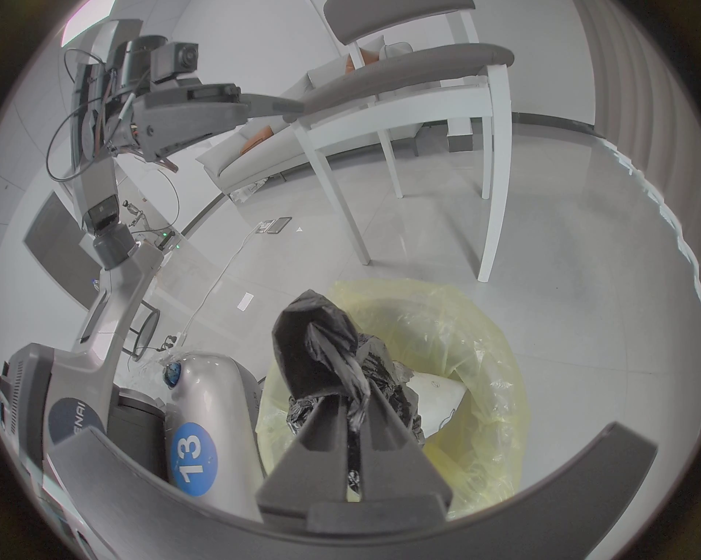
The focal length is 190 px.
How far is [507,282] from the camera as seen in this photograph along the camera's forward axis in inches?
13.84

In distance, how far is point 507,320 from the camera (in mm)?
313

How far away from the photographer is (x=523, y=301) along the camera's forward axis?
1.030 ft

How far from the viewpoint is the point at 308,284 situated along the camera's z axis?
0.601 meters
